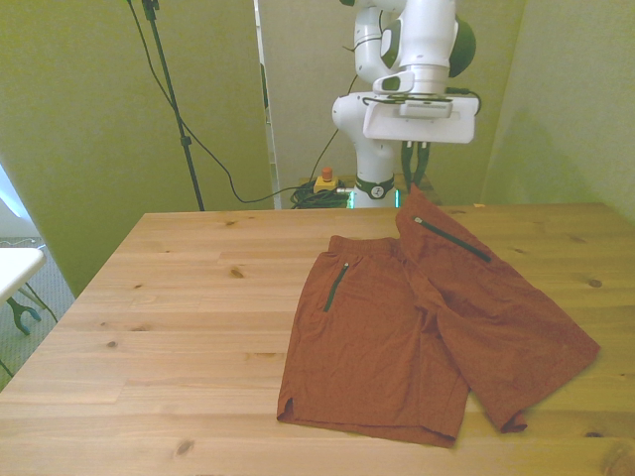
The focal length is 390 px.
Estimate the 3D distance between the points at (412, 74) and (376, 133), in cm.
11.3
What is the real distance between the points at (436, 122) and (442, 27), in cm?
15.0
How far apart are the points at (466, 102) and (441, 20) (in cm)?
14.4
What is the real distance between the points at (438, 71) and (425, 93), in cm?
4.2
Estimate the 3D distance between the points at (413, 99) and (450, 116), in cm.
7.6
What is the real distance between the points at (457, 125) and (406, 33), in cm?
17.9
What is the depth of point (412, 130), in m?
0.698
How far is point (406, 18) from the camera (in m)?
0.640
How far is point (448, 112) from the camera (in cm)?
68.6
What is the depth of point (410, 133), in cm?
70.0
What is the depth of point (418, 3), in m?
0.624
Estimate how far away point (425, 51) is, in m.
0.641
